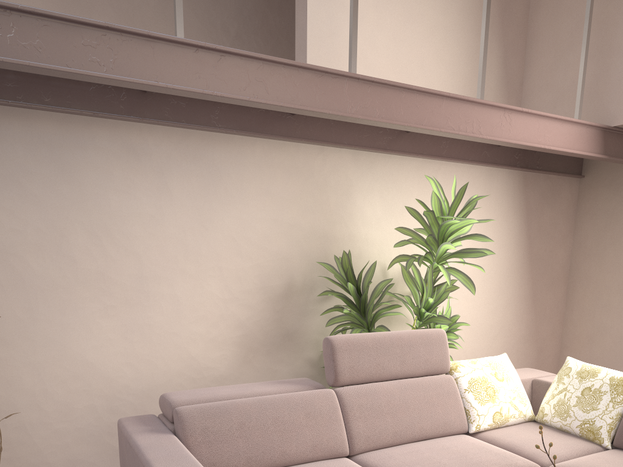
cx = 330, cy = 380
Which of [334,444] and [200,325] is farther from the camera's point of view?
[200,325]

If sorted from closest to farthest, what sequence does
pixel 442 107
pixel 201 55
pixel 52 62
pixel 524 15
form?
pixel 52 62 → pixel 201 55 → pixel 442 107 → pixel 524 15

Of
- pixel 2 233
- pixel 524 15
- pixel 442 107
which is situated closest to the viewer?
pixel 2 233

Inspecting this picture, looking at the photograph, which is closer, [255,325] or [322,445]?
[322,445]

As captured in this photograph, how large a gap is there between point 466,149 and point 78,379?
311cm

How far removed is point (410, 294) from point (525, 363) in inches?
57.5

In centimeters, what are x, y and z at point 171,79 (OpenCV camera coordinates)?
(-68, -129, 236)

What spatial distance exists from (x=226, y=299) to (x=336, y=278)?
73 cm

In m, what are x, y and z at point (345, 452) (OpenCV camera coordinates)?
(0.08, 0.35, 2.70)

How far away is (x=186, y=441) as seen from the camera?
2.35 metres

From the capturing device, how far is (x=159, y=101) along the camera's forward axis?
298cm

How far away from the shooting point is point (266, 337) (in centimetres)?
359

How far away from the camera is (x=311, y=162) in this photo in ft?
11.5

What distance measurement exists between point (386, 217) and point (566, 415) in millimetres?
1798

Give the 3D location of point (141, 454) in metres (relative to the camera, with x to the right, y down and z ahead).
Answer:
(-0.73, 0.29, 2.14)

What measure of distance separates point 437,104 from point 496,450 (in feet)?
6.27

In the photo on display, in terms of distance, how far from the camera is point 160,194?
3.09m

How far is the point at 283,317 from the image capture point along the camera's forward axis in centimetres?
363

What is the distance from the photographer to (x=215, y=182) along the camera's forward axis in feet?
10.6

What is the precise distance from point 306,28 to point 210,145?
1.02 m

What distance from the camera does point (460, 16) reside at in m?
3.94

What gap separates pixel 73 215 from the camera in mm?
2901

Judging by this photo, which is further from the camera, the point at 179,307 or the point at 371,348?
the point at 179,307
